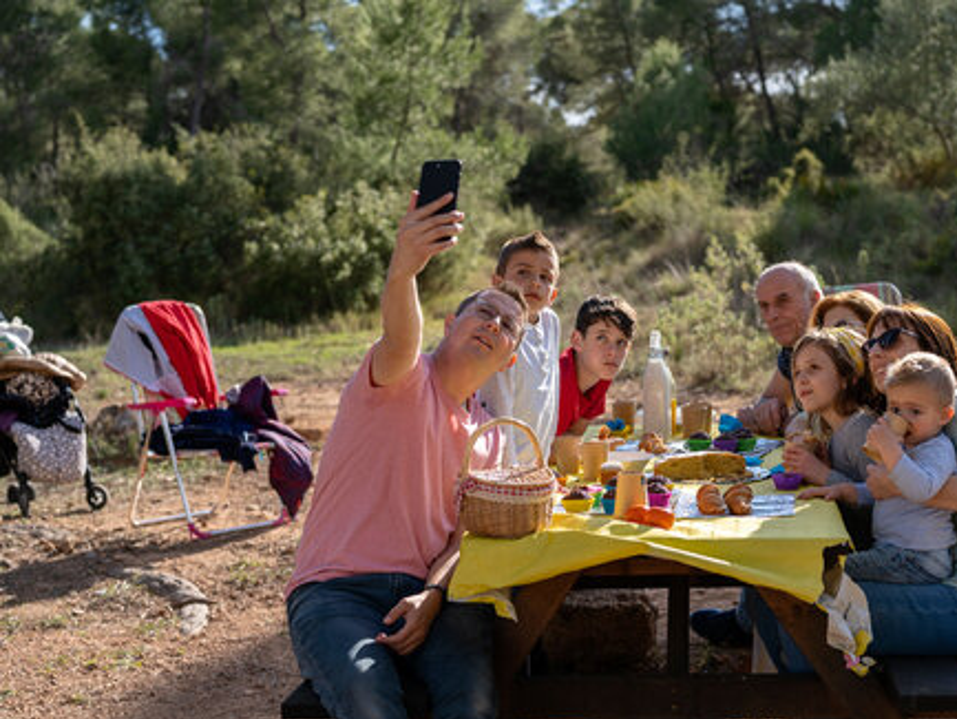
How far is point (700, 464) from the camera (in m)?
3.238
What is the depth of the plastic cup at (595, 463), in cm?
325.6
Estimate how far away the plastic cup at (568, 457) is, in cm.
337.1
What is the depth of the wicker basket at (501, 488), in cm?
247.9
